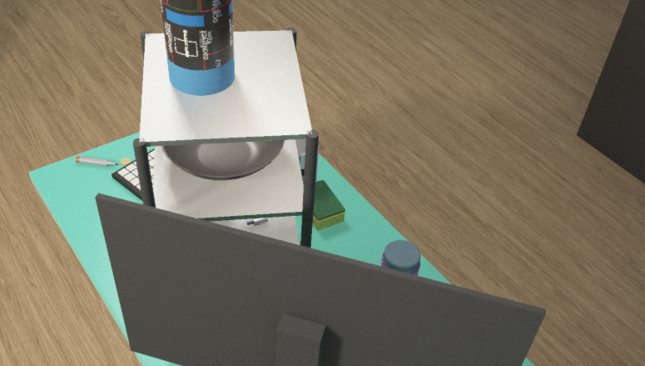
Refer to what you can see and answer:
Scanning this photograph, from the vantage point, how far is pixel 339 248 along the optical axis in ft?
4.37

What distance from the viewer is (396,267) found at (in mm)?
1174

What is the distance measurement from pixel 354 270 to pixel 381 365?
17.6 cm

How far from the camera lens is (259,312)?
2.934 feet

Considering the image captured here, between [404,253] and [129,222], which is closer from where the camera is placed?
[129,222]

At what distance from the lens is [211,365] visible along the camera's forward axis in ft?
3.34

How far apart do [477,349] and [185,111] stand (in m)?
0.46

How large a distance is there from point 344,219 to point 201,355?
1.504 ft

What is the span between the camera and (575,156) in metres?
2.58

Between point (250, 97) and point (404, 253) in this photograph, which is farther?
point (404, 253)

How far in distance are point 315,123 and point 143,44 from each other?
1.61 meters

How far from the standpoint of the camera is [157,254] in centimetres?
87.4

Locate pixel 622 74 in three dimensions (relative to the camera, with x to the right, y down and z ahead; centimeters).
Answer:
(101.3, -36.6, 240.1)

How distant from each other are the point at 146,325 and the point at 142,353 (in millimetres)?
78

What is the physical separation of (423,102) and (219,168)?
6.000 ft

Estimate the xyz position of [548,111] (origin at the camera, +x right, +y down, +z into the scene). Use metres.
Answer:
(0.881, -0.279, 2.767)

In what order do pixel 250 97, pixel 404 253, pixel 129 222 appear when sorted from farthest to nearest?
1. pixel 404 253
2. pixel 250 97
3. pixel 129 222

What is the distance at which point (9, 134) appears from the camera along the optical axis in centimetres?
249.1

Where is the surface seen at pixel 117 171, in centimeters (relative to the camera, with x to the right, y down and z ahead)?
(-40.6, -2.3, 142.4)

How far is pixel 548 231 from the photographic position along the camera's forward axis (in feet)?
7.56

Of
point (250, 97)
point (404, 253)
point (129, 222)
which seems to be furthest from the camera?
point (404, 253)

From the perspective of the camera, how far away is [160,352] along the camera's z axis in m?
1.03
